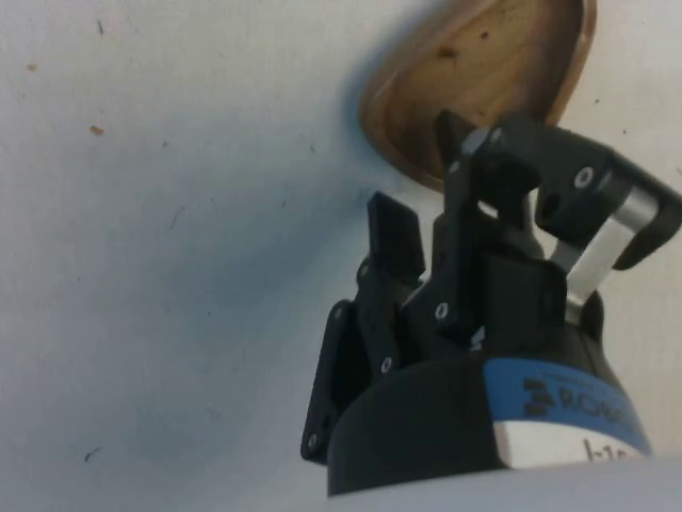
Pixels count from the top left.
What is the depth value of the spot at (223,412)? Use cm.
37
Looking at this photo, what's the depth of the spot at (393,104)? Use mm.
247
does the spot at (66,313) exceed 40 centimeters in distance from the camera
No.
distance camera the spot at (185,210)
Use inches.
11
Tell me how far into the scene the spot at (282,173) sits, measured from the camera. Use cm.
28
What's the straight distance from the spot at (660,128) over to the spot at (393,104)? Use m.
0.12
